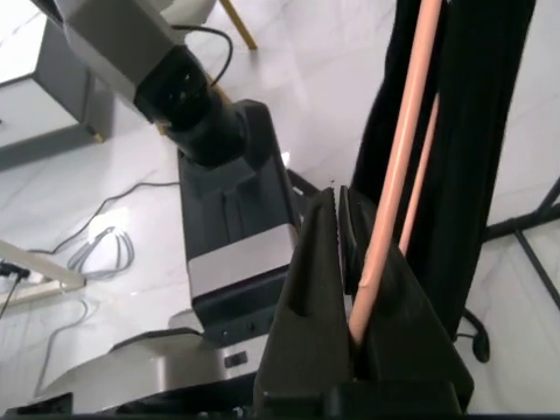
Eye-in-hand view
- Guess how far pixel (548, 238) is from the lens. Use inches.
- Roughly 39.0 inches.
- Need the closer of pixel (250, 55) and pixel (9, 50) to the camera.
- Pixel (9, 50), by the look of it.
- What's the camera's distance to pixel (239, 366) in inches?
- Roughly 16.0 inches.
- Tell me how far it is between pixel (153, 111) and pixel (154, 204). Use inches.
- 40.6 inches
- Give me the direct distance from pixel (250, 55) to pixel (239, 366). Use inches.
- I'd say 59.7 inches.
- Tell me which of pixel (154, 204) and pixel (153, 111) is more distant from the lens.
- Pixel (154, 204).
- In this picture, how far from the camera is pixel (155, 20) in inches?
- About 14.3 inches.
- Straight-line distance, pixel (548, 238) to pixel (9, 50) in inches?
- They're about 71.6 inches apart.
